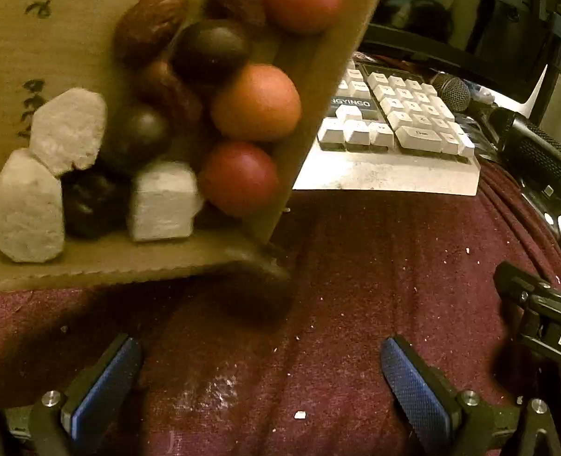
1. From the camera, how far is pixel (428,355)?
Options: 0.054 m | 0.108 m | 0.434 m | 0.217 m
0.108 m
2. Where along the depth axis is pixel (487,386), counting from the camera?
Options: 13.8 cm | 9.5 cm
9.5 cm
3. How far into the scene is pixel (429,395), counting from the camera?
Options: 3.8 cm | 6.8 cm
6.8 cm
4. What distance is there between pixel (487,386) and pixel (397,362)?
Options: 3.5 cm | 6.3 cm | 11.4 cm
6.3 cm
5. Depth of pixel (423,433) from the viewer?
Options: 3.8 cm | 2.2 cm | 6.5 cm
6.5 cm
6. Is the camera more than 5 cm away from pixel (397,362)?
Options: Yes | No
Yes
